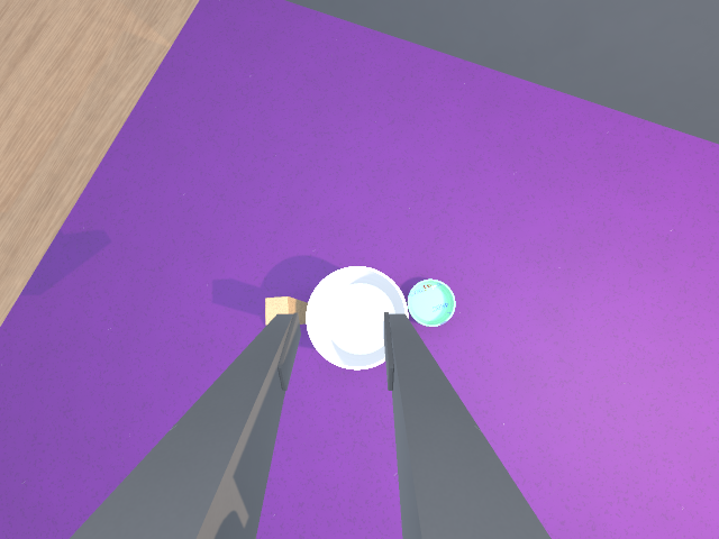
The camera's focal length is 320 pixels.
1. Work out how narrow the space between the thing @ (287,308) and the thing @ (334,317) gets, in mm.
16
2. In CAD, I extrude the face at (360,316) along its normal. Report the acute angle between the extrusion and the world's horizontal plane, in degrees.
90
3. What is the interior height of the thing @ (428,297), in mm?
14
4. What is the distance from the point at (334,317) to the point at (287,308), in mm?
106
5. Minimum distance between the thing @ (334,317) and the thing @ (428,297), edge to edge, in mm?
14
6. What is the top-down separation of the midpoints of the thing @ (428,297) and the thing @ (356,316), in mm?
101
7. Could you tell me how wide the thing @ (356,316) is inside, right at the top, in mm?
112
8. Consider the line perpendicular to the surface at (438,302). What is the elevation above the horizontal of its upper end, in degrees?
90
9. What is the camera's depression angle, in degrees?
79
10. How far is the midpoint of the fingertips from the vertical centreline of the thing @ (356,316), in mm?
12
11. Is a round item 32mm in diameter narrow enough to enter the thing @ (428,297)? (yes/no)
yes
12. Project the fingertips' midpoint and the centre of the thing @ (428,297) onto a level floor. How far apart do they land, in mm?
95
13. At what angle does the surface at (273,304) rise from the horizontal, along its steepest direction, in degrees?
0
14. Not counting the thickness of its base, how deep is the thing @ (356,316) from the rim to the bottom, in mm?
79
